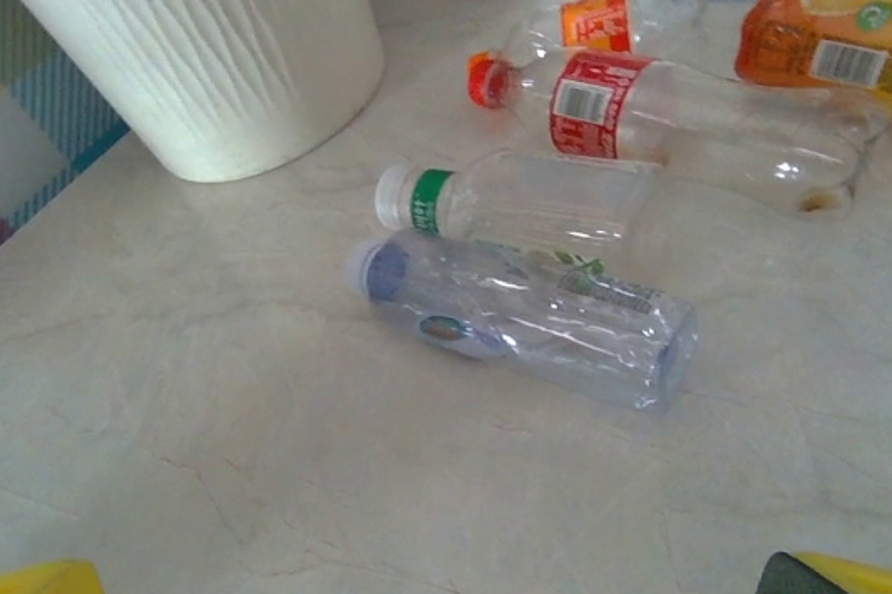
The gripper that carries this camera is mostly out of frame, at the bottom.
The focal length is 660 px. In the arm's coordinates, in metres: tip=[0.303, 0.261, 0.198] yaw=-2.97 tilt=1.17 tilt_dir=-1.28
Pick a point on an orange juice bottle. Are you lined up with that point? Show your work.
Orange juice bottle: pixel (847, 49)
Spot straight below the gripper: below the image
Gap right in the image ≈ 0.190 m
Gap up in the image ≈ 0.298 m
Image right, in the arm's axes = (cos(yaw), sin(yaw)) = (cos(-2.97), sin(-2.97)) = (-0.985, -0.171)
Image up, in the arm's axes = (-sin(yaw), cos(yaw)) = (0.171, -0.985)
Move = gap right * image right + gap up * image up = 0.190 * (-0.985, -0.171) + 0.298 * (0.171, -0.985) = (-0.136, -0.326) m
New position = tip + move = (0.303, 0.261) + (-0.136, -0.326) = (0.167, -0.065) m
Distance to move = sqrt((-0.136)^2 + (-0.326)^2) = 0.353 m
Lined up (within 0.02 m)? 0.353 >= 0.02, so no
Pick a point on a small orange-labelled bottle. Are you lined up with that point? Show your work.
Small orange-labelled bottle: pixel (613, 19)
Spot straight below the gripper: below the image
Gap right in the image ≈ 0.088 m
Gap up in the image ≈ 0.384 m
Image right, in the arm's axes = (cos(yaw), sin(yaw)) = (cos(-2.97), sin(-2.97)) = (-0.985, -0.171)
Image up, in the arm's axes = (-sin(yaw), cos(yaw)) = (0.171, -0.985)
Move = gap right * image right + gap up * image up = 0.088 * (-0.985, -0.171) + 0.384 * (0.171, -0.985) = (-0.021, -0.393) m
New position = tip + move = (0.303, 0.261) + (-0.021, -0.393) = (0.282, -0.132) m
Distance to move = sqrt((-0.021)^2 + (-0.393)^2) = 0.394 m
Lined up (within 0.02 m)? 0.394 >= 0.02, so no
